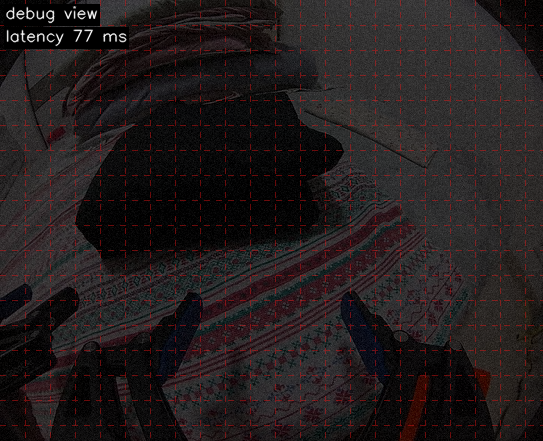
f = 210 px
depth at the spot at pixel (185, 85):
496 mm
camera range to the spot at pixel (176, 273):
207 mm
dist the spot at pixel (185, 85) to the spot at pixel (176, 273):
628 mm
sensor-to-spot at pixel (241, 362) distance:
153 mm
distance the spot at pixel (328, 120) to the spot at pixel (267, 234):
369 mm
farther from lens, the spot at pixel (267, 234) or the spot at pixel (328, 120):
the spot at pixel (328, 120)
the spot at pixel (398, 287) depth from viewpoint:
184 mm
